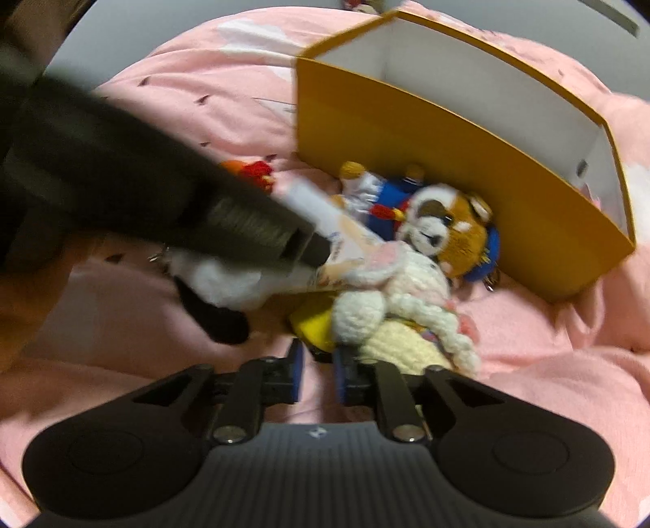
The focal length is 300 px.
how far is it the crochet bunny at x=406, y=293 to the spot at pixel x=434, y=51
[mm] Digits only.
330
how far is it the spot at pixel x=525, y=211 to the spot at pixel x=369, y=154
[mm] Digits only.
129
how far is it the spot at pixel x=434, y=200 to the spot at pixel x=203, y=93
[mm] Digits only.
231
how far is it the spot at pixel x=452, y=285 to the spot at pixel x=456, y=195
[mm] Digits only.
67
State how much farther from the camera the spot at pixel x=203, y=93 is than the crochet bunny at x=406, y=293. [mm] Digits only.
93
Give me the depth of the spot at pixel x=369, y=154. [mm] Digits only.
229
